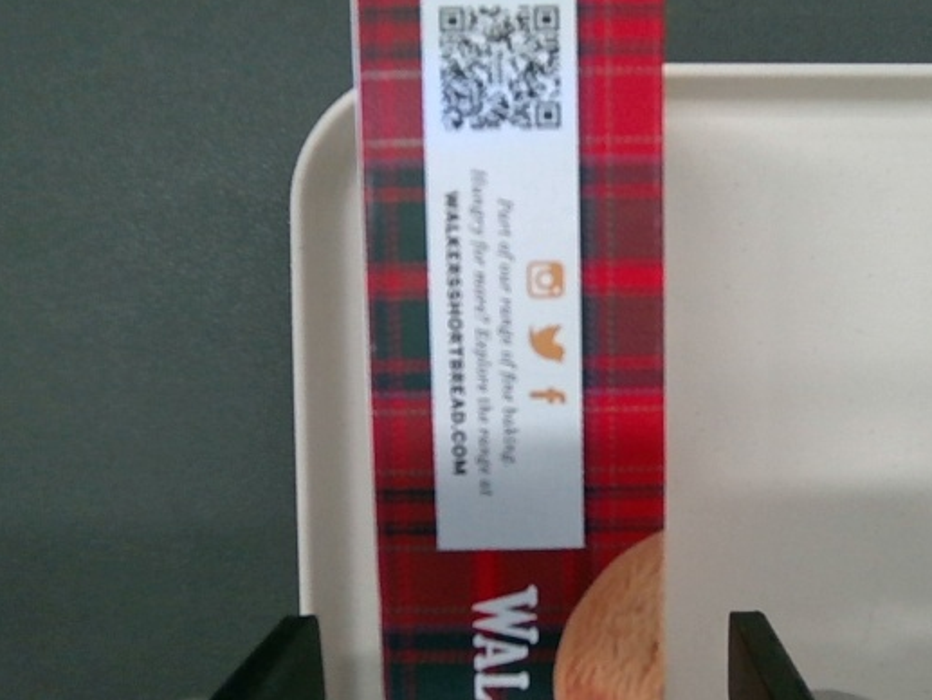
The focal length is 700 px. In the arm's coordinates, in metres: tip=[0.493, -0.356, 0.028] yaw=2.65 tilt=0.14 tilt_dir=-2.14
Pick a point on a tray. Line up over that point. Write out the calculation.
Tray: pixel (904, 246)
Spot straight below the gripper: (519, 616)
Offset right in the image ≈ 0.099 m
Offset up in the image ≈ 0.088 m
Image right, in the arm's axes = (cos(yaw), sin(yaw)) = (cos(2.65), sin(2.65)) = (-0.882, 0.472)
Image up, in the arm's axes = (-sin(yaw), cos(yaw)) = (-0.472, -0.882)
Move = offset right × image right + offset up × image up = 0.099 × (-0.882, 0.472) + 0.088 × (-0.472, -0.882) = (-0.129, -0.031) m
New position = tip + move = (0.493, -0.356) + (-0.129, -0.031) = (0.364, -0.387) m
Length of the move = √((-0.129)² + (-0.031)²) = 0.133 m
Lined up before the move (within 0.02 m)? 0.133 ≥ 0.02, so no
